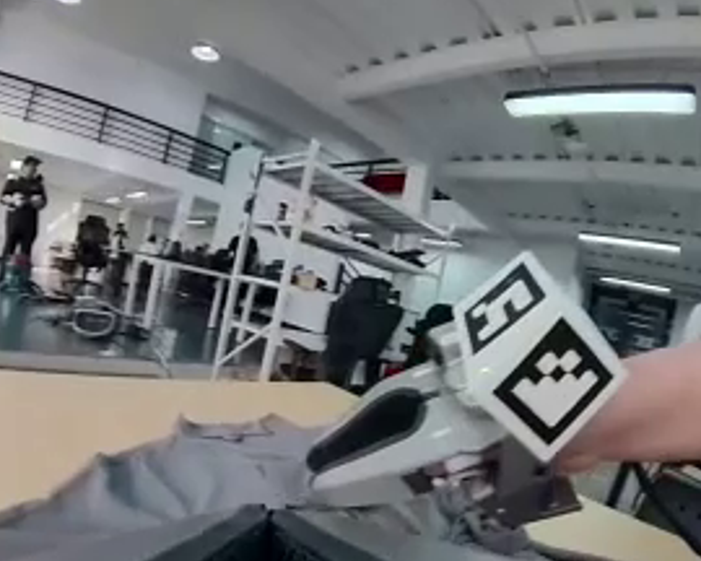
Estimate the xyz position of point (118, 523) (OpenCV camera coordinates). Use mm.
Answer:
(-206, 225, 277)

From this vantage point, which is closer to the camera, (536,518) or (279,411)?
(536,518)

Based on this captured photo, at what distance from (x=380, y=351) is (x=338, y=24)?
7.583 feet

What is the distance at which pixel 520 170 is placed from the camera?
4181mm

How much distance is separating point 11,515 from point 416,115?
4.097m

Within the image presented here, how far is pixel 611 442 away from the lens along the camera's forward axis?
0.222 meters

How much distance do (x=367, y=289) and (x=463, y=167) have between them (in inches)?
115.10

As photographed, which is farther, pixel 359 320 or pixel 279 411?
pixel 359 320

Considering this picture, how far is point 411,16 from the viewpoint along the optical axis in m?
2.429

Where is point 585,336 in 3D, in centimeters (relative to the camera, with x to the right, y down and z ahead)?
(11.5, 2.5, 18.4)

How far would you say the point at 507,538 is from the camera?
417 millimetres

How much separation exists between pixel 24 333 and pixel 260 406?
256.6 cm

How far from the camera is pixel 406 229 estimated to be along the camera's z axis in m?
4.008

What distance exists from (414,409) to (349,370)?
209.5 centimetres

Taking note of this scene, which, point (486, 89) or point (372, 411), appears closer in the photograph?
point (372, 411)

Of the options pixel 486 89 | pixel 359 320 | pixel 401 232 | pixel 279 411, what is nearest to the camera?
pixel 279 411

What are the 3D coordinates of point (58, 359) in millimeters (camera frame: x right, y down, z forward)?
(-1803, 476, 1972)

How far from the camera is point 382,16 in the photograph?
8.147 ft

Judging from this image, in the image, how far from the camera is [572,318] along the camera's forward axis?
0.182m

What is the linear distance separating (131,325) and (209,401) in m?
3.038

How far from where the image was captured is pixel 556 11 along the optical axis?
2.063 m

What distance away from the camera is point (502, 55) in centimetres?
237.7

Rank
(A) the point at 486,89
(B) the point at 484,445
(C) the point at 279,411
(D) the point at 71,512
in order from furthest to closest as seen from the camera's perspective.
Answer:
(A) the point at 486,89 > (C) the point at 279,411 > (D) the point at 71,512 > (B) the point at 484,445
